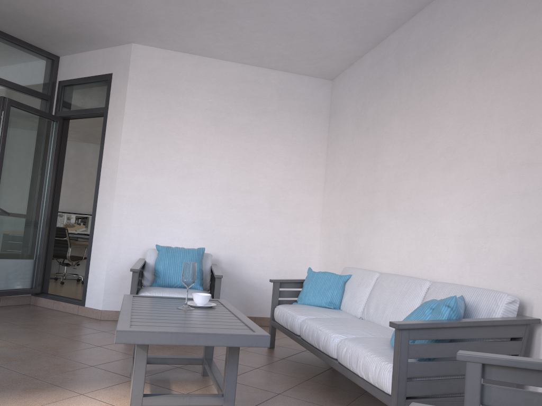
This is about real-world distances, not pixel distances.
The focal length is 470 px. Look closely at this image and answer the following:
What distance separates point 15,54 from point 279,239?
11.6 ft

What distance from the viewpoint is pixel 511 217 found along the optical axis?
2659mm

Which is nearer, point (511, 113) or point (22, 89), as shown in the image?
point (511, 113)

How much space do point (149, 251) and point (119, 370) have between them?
1767 millimetres

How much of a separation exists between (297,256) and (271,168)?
1.04 metres

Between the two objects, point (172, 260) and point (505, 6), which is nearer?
point (505, 6)

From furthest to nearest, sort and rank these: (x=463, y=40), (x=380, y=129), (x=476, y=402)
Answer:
1. (x=380, y=129)
2. (x=463, y=40)
3. (x=476, y=402)

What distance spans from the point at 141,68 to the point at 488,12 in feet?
11.2

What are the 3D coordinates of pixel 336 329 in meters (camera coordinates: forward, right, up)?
(3.00, 0.42, -0.81)

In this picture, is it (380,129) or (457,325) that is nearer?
(457,325)

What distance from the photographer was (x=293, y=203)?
211 inches

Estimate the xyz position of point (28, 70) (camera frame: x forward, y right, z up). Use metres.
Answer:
(5.26, -2.71, 1.49)

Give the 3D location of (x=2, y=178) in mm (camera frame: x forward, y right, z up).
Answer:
(4758, -2723, 244)

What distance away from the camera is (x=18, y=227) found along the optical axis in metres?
4.97

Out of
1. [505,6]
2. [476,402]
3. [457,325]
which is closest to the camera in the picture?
[476,402]

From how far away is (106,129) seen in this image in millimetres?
5021

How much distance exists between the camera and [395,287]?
3.31 metres

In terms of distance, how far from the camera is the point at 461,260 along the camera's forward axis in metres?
3.03

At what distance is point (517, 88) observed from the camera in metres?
2.72

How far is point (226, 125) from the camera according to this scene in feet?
17.1

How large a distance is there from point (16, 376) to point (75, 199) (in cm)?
697

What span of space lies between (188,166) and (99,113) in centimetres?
114

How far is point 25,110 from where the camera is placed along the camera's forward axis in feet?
16.3
